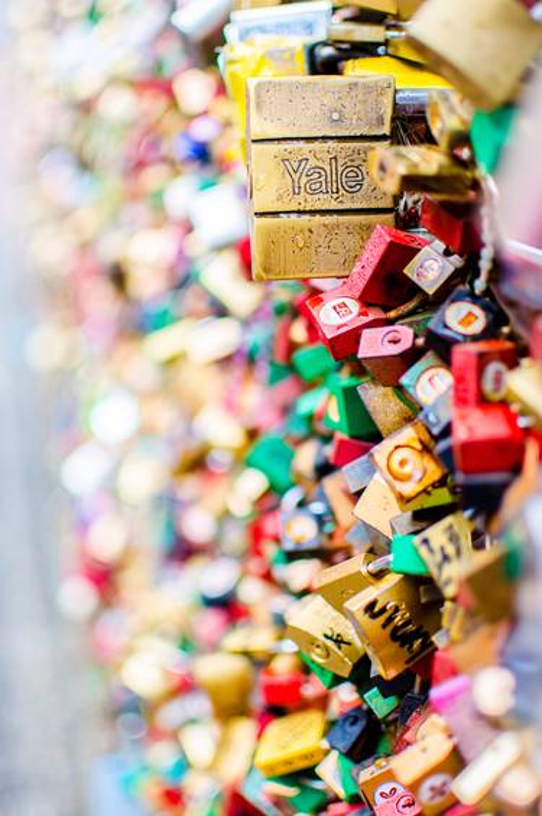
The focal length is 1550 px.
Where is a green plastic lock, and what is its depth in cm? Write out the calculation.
Position in the image: (272, 461)
Opposite edges: (262, 436), (285, 491)
Size in pixels = √((285 - 262)² + (491 - 436)²) = 60 px
Real size ≈ 2.6 cm
Distance from the camera = focal length × real size / size in pixels = 1550 × 2.6 / 60 = 67.2 cm
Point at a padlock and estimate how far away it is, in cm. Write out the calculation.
Position in the image: (314, 172)
Opposite edges: (301, 278), (327, 77)
Size in pixels = √((327 - 301)² + (278 - 77)²) = 203 px
Real size ≈ 6.8 cm
Distance from the camera = focal length × real size / size in pixels = 1550 × 6.8 / 203 = 51.9 cm
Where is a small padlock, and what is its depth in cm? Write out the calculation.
Position in the image: (341, 319)
Opposite edges: (307, 301), (362, 331)
Size in pixels = √((362 - 307)² + (331 - 301)²) = 63 px
Real size ≈ 2.1 cm
Distance from the camera = focal length × real size / size in pixels = 1550 × 2.1 / 63 = 51.7 cm
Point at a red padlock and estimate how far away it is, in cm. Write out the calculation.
Position in the image: (385, 267)
Opposite edges: (367, 302), (402, 231)
Size in pixels = √((402 - 367)² + (302 - 231)²) = 79 px
Real size ≈ 2.6 cm
Distance from the camera = focal length × real size / size in pixels = 1550 × 2.6 / 79 = 51.0 cm
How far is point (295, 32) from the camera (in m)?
0.567
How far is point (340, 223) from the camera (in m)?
0.529
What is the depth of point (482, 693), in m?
0.460
